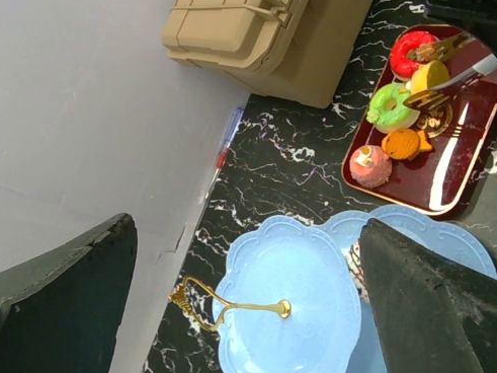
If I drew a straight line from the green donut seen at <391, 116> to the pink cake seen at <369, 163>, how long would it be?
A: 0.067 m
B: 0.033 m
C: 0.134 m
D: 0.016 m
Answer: A
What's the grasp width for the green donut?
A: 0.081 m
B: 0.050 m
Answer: B
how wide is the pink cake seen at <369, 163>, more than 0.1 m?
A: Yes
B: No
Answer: B
